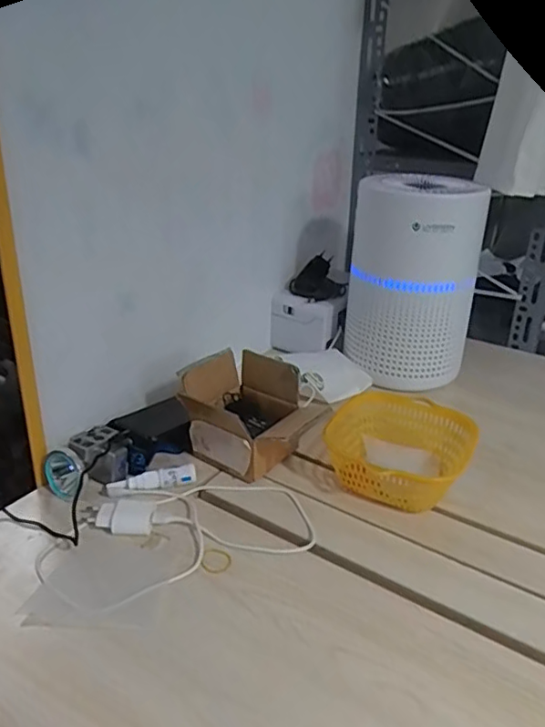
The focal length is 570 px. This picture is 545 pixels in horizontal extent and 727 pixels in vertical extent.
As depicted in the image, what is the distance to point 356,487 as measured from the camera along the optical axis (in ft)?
2.151

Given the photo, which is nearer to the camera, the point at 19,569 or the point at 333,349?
the point at 19,569

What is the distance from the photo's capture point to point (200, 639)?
0.481m

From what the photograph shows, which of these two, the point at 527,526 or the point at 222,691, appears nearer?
the point at 222,691

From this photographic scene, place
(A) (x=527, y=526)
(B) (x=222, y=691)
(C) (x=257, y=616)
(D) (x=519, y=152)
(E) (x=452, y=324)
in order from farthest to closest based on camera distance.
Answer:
(E) (x=452, y=324), (D) (x=519, y=152), (A) (x=527, y=526), (C) (x=257, y=616), (B) (x=222, y=691)

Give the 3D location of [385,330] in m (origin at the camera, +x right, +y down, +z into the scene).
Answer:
(0.180, -0.053, 0.903)

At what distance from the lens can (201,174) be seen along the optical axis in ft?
2.742

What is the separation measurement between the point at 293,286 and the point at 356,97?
44.9 centimetres

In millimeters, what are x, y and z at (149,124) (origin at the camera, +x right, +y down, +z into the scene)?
(-158, -305, 727)

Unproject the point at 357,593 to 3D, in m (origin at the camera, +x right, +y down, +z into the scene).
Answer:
(0.080, 0.217, 0.537)

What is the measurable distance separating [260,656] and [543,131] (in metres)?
0.794

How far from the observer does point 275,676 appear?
1.514 ft

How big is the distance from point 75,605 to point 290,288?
2.168 feet

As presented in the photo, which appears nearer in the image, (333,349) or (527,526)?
(527,526)

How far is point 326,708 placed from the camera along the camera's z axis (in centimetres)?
43.8

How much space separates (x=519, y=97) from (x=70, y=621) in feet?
2.982

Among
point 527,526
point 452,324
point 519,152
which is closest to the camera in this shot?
point 527,526

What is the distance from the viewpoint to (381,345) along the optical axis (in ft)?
2.990

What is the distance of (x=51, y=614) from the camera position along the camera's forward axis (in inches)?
19.44

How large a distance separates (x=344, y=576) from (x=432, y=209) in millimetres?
521

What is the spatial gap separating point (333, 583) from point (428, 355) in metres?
0.483

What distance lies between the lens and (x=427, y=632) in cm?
49.6

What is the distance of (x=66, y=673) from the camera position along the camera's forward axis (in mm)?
448
